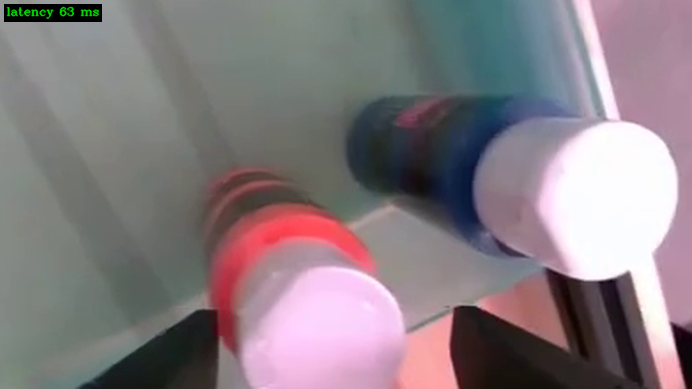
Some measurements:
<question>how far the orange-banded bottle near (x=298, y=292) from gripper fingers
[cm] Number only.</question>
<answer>2.2</answer>
